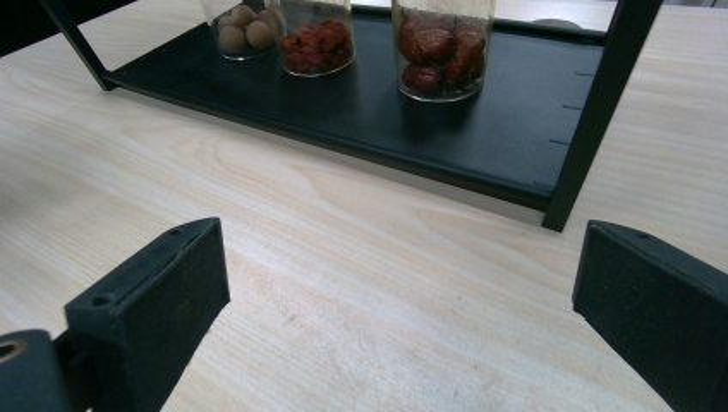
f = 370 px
**Depth reading at the spot at pixel x=36, y=222? Round it. Write numbers in words.**
twenty-three centimetres

**Please tell me the depth of the spot at pixel x=203, y=205 as seen from the camera. Round it. Write numbers in words.**
twenty-two centimetres

**i need the depth for the spot at pixel x=466, y=141
Round it. Write numbers in words.**
twenty-three centimetres

**For the spot at pixel x=366, y=222 and the spot at pixel x=188, y=155, which is farther from the camera?**
the spot at pixel x=188, y=155

**What's the camera's distance to the spot at pixel x=643, y=100? Round it. Write numbers in words.**
twenty-five centimetres

**What's the depth of the spot at pixel x=479, y=260 in this frame? Round it. Write numbers in words.**
eighteen centimetres

